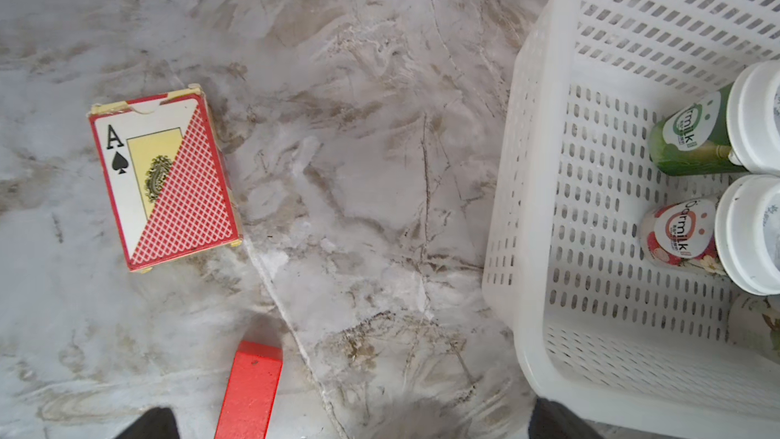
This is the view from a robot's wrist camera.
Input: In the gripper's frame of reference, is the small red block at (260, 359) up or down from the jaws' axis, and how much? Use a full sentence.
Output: The up/down offset of the small red block at (260, 359) from the tool axis, in the tool frame, is 7.8 centimetres down.
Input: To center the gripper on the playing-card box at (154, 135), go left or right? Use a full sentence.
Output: From the hand's current position, the playing-card box at (154, 135) is to the left.
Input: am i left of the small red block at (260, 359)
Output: No
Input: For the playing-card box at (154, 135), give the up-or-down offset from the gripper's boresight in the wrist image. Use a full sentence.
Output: The up/down offset of the playing-card box at (154, 135) from the tool axis, in the gripper frame, is 2.7 centimetres up.
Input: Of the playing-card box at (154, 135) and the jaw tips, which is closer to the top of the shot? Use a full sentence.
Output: The playing-card box at (154, 135) is closer to the top edge than the jaw tips.
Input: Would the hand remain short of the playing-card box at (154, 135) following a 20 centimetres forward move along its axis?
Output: No
